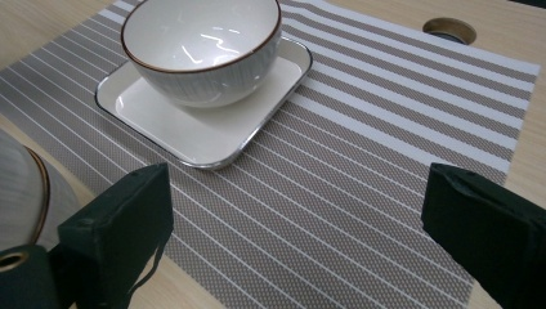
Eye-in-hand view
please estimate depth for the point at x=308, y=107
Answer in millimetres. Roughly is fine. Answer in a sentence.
I'd say 237 mm.
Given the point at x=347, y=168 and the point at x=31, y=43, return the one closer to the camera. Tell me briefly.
Closer: the point at x=347, y=168
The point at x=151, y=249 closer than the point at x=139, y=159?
yep
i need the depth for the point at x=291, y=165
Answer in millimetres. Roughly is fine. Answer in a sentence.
The depth is 208 mm.
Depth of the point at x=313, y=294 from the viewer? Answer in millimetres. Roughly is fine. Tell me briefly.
About 161 mm from the camera.
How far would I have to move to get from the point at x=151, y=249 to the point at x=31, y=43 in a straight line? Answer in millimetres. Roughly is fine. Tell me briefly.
Roughly 374 mm in a straight line.
